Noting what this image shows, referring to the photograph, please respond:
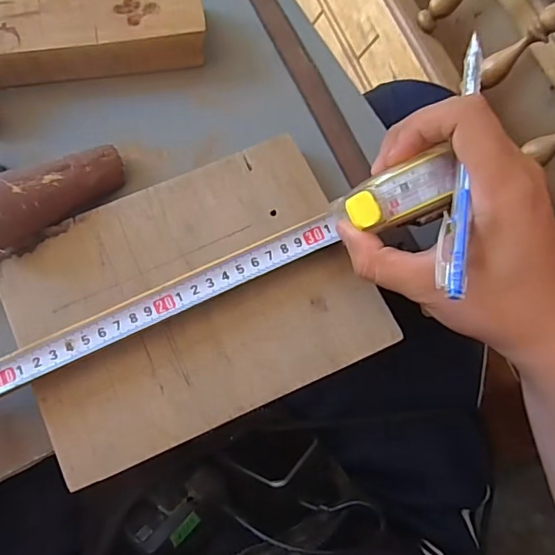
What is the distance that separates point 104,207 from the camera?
0.31 m

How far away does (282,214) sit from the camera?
32.4cm

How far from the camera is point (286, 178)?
0.33 m

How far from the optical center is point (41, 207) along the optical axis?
285mm

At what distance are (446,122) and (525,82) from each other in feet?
1.76

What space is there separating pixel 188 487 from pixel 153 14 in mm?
335

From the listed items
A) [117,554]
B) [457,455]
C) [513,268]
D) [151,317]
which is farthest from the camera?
[457,455]

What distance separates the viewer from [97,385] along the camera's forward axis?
278 mm

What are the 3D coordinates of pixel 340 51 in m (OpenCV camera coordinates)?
(0.082, -0.311, 0.707)

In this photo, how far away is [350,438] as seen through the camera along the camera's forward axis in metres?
0.39

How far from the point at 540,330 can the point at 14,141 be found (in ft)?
1.14

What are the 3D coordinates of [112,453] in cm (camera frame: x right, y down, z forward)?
(-9.6, 10.2, 26.3)

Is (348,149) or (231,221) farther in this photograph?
(348,149)

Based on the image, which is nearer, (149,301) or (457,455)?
(149,301)

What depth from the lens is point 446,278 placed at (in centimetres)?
24.2

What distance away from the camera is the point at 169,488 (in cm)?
32.8

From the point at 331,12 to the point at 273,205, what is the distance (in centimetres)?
50.3

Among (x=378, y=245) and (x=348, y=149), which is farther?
(x=348, y=149)

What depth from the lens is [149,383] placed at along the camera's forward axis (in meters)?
0.28

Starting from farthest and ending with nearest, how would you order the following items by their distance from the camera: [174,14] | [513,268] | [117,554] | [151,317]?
[174,14] > [117,554] > [151,317] > [513,268]

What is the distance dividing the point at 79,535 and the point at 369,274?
0.28 m

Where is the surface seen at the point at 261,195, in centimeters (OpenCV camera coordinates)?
(-1.3, -5.3, 32.7)

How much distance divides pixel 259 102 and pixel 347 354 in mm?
200
